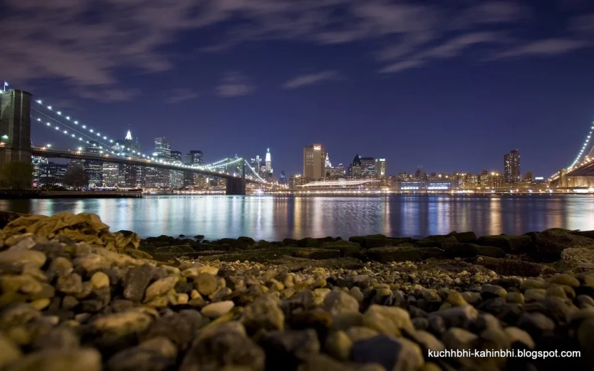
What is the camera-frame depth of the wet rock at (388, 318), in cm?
227.1
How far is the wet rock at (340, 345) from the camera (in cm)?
191.5
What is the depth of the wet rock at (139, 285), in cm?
304.1
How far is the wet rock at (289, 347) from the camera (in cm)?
188.1
